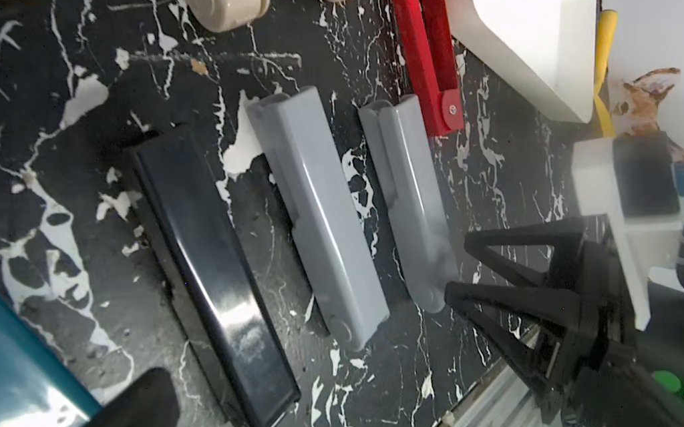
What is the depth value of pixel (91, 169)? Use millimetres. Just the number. 193
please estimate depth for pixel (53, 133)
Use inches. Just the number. 7.2
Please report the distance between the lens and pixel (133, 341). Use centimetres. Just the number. 20.9
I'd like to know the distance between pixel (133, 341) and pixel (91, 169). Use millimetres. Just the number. 70
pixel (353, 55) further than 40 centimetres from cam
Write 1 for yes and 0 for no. 0
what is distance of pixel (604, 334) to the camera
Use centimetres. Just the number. 23.8
